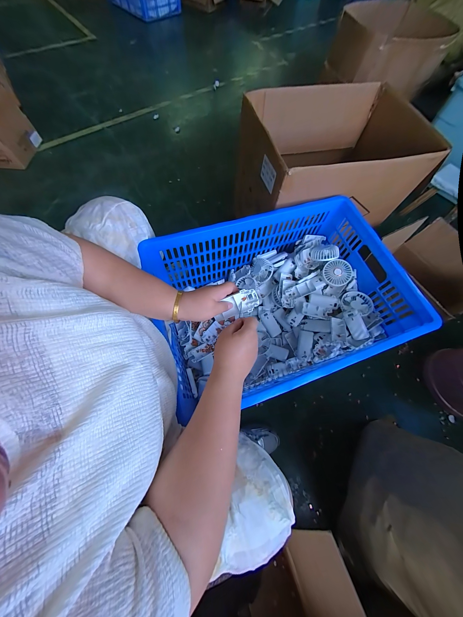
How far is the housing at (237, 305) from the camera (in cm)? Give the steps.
Edges: (214, 317), (258, 306)
Real size ~ 8.9 cm
Size in pixels = sqrt((258 - 214)**2 + (317 - 306)**2) = 45 px
Focal length ~ 210 px
Distance from the camera = focal length * real size / size in pixels = 210 * 8.9 / 45 = 41.5 cm
